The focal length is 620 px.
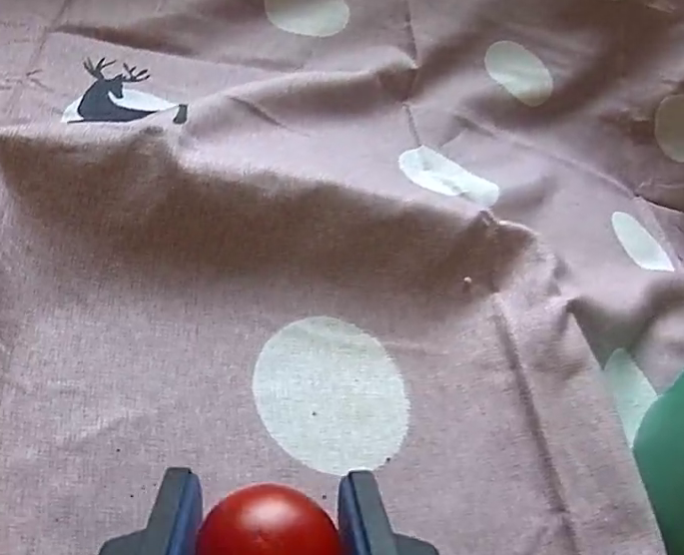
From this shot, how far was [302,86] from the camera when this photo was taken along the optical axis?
34.5 cm

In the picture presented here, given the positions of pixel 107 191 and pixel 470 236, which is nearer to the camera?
pixel 107 191

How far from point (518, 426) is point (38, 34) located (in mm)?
335

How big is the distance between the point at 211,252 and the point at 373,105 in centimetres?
19.3

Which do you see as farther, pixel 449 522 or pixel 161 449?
pixel 449 522

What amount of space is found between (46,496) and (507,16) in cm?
52.1

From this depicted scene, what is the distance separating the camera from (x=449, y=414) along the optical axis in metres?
0.258

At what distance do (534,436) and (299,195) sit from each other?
0.146 m

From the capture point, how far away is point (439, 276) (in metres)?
0.294

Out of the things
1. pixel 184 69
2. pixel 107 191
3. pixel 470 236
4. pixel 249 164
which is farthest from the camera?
pixel 184 69

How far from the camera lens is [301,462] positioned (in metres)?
0.214

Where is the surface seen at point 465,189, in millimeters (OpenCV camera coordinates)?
(75, -54, 364)

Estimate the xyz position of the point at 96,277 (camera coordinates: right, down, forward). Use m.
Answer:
(-0.094, -0.001, 0.223)

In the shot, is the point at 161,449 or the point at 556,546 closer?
the point at 161,449

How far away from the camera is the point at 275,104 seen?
0.324 metres

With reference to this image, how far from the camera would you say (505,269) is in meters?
0.311

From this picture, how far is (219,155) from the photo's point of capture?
0.258 m

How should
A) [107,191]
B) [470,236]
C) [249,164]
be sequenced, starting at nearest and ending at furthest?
[107,191]
[249,164]
[470,236]

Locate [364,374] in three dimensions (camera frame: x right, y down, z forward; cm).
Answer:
(1.0, 4.0, 25.4)

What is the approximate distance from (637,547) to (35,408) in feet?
0.784

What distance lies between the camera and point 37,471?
16.9cm

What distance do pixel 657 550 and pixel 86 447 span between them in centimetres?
22.6

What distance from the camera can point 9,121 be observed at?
25.8 centimetres
